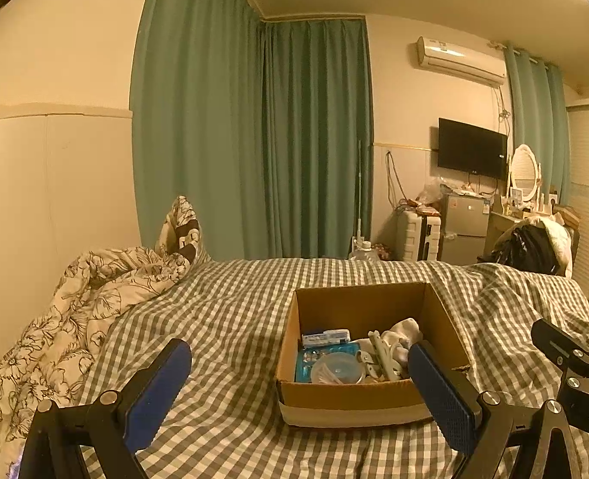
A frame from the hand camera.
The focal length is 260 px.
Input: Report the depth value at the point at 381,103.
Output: approx. 2.00 m
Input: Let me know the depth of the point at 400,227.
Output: approx. 1.97 m
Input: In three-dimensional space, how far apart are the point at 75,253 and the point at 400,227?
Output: approx. 2.03 m
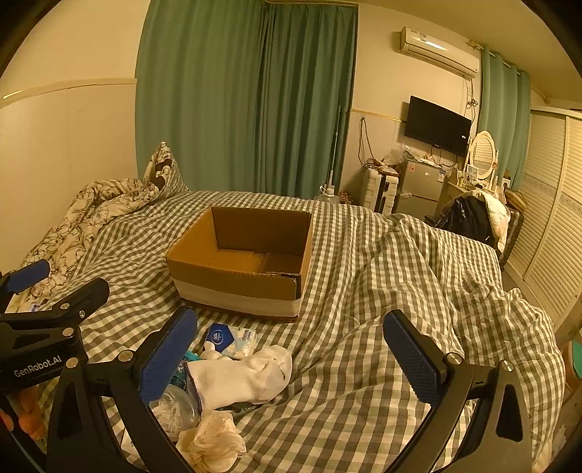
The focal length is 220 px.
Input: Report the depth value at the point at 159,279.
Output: approx. 0.38 m
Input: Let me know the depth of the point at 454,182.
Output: approx. 1.73 m
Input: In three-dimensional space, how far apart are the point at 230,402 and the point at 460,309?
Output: approx. 0.42 m
